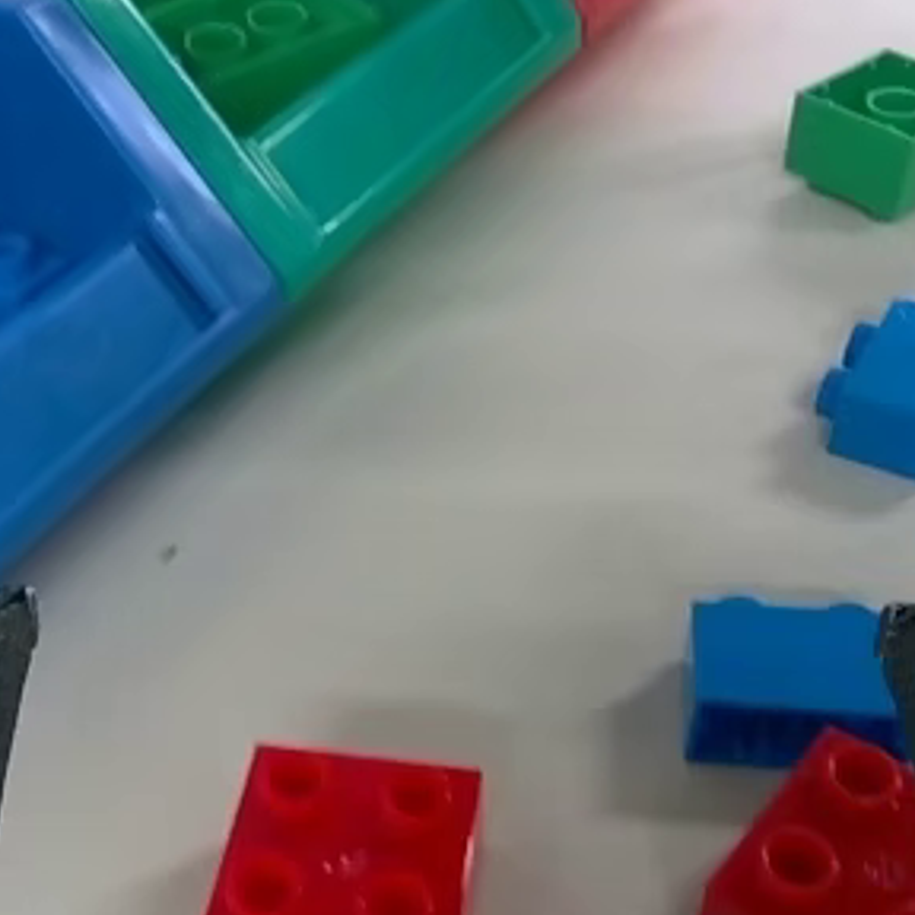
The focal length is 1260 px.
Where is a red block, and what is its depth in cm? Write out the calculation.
Location: (344, 897)
Endpoints: (214, 881), (466, 912)
Size in pixels = sqrt((466 - 214)**2 + (912 - 881)**2) = 254 px
Physical size ~ 3.1 cm
Depth = focal length * physical size / size in pixels = 1260 * 3.1 / 254 = 15.4 cm
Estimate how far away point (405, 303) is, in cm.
27.5
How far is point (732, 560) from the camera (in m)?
0.214
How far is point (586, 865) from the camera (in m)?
0.176
